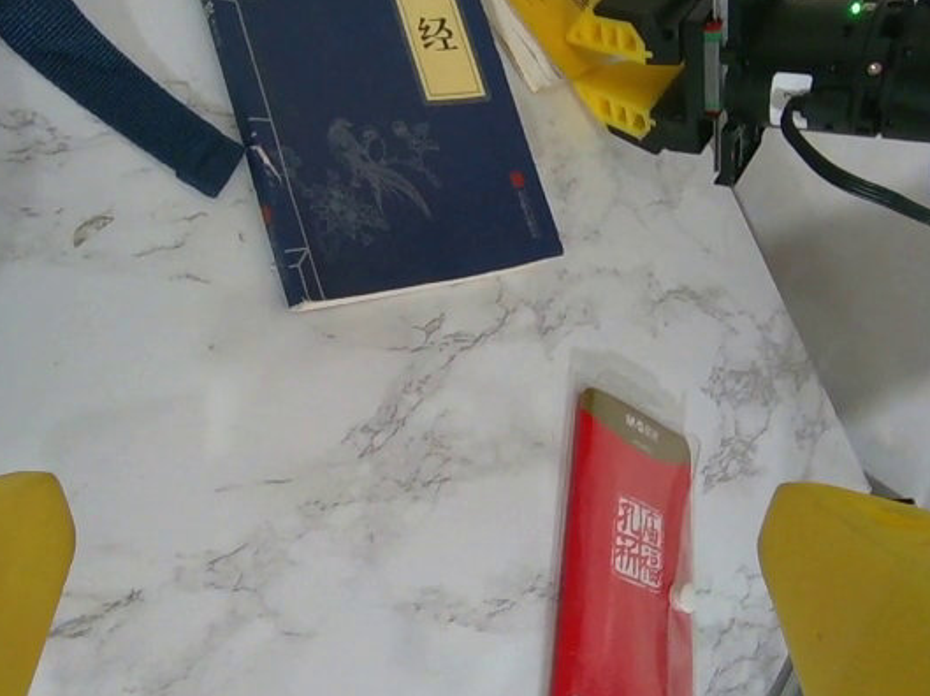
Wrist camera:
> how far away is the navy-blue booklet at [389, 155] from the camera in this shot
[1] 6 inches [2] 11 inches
[2]
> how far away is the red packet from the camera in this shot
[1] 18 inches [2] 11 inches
[2]
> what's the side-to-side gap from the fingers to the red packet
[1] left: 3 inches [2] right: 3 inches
[2]
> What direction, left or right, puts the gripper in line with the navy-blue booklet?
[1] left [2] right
[1]
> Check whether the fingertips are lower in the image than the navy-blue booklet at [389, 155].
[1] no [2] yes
[2]
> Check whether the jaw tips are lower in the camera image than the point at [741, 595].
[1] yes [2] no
[2]
